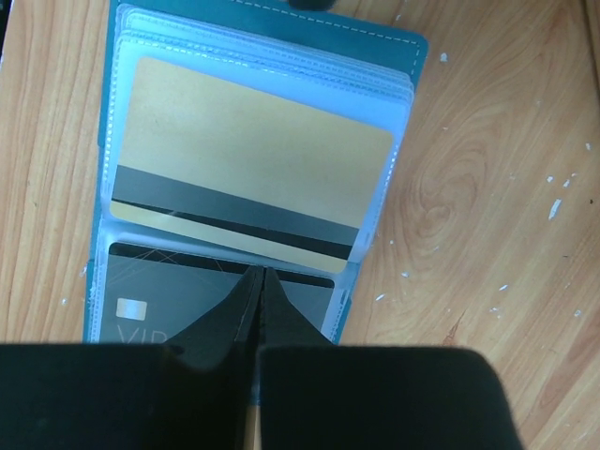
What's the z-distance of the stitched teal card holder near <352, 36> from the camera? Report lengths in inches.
5.2 in
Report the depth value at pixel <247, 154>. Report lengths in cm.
13.2 cm
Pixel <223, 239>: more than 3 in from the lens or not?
yes
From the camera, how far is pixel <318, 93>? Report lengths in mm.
128 mm
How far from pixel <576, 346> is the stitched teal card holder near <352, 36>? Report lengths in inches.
6.8 in
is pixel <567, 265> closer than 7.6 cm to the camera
no
